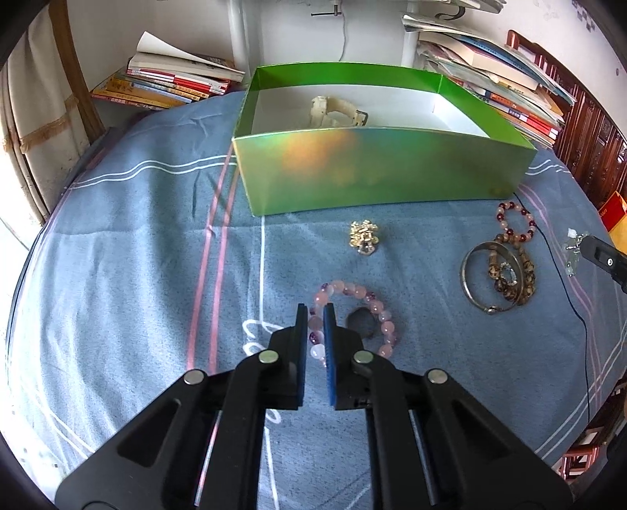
* **point x=378, y=196 depth (from camera):** 18.6 cm
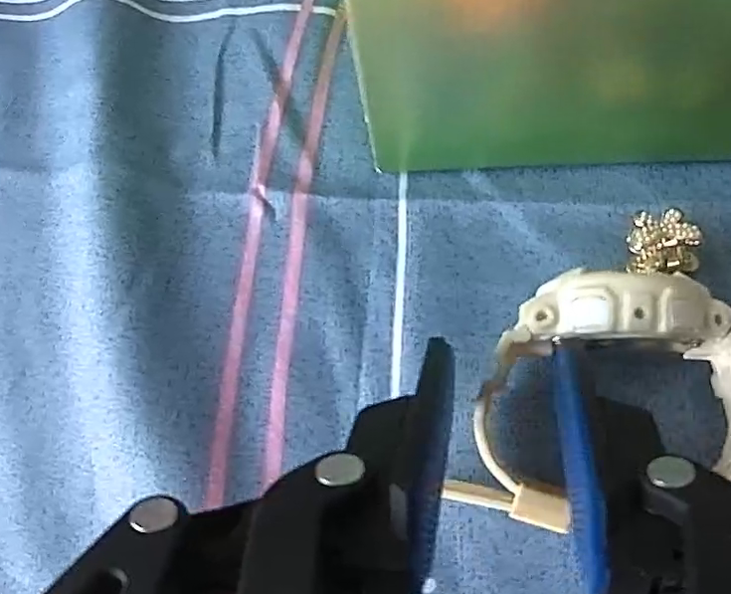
* **point x=341, y=213 depth (from camera):** 18.2 cm
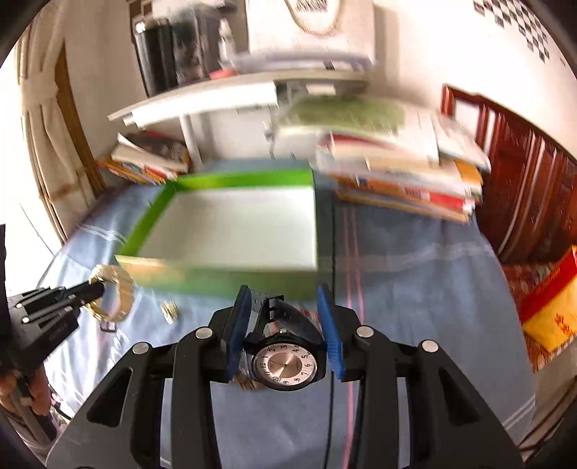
* **point x=155, y=187 depth (from camera):** 51.3 cm
